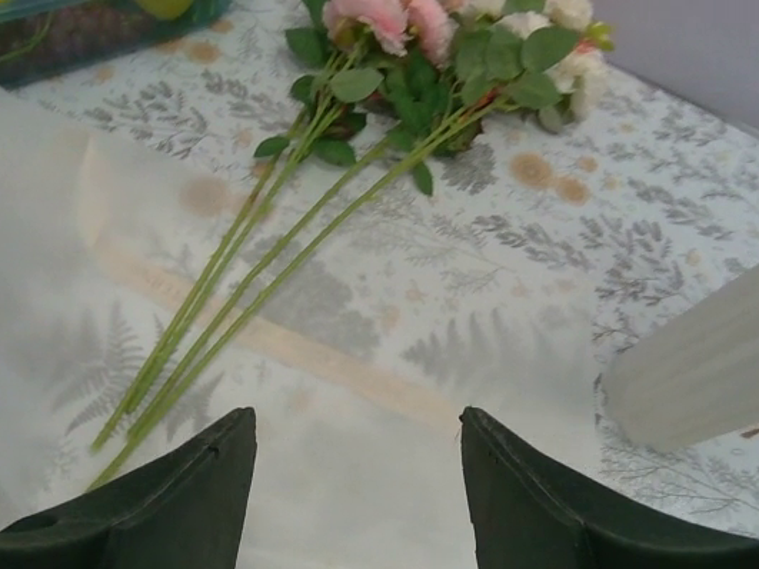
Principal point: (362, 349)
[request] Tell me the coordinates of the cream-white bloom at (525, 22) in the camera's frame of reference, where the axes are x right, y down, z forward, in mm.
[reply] 135, -271, 460
